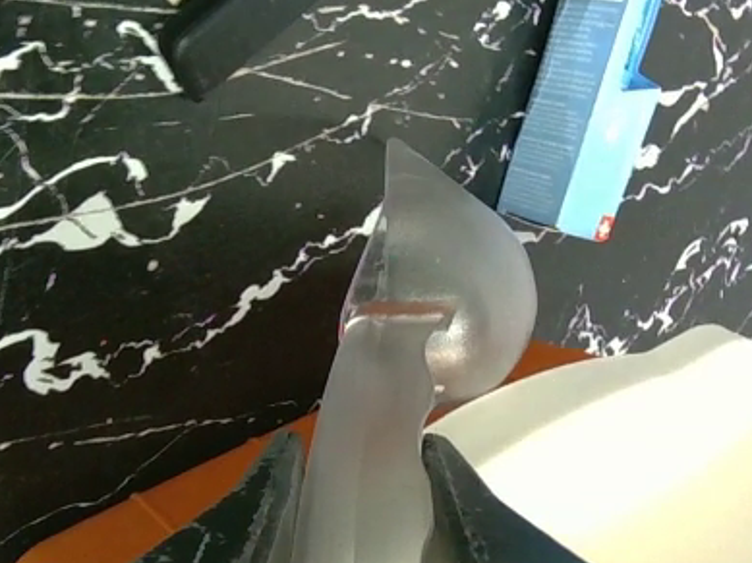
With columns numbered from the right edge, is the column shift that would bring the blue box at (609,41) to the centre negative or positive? positive
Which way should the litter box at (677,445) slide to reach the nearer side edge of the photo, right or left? right
